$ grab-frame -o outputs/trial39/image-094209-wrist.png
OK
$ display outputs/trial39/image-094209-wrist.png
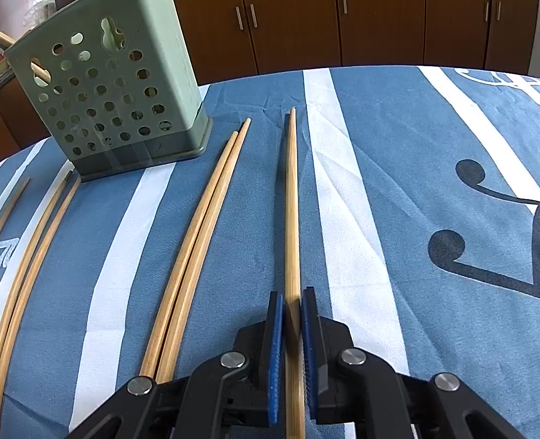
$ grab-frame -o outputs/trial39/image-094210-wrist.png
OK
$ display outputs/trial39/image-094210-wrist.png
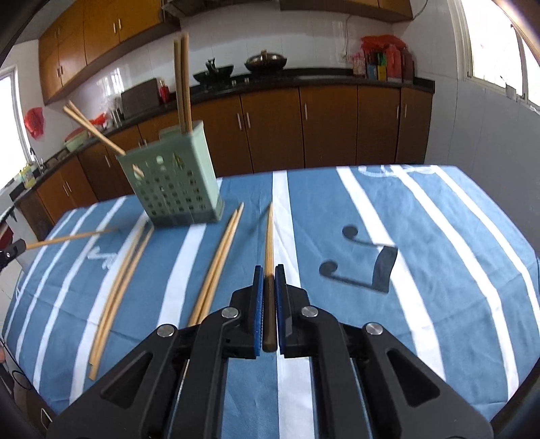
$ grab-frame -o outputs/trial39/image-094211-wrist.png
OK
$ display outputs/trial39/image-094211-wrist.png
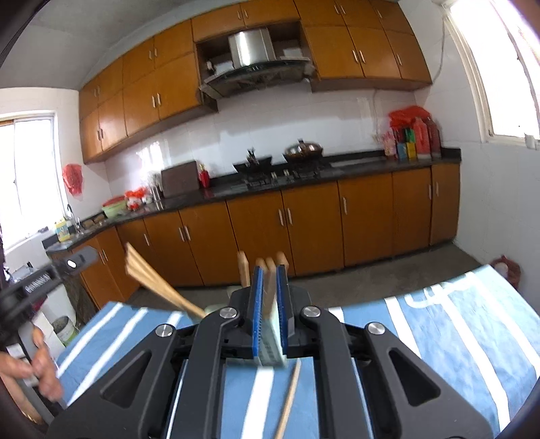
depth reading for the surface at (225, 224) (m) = 1.469
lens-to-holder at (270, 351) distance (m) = 0.288
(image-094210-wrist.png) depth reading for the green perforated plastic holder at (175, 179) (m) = 0.268
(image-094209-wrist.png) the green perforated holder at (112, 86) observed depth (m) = 0.176
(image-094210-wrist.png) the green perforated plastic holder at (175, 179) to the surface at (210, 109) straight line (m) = 1.173
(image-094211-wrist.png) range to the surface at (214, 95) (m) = 1.552
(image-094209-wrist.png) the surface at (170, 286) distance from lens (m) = 0.145
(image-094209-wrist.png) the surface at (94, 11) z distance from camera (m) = 0.129
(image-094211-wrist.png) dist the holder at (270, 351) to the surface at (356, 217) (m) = 1.276
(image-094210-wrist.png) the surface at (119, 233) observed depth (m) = 0.330
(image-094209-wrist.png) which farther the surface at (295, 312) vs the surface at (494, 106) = surface at (494, 106)
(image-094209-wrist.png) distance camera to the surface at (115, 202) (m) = 0.210
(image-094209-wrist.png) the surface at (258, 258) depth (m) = 0.153
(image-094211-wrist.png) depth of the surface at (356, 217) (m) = 1.385
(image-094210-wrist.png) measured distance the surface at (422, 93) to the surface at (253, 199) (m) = 1.757
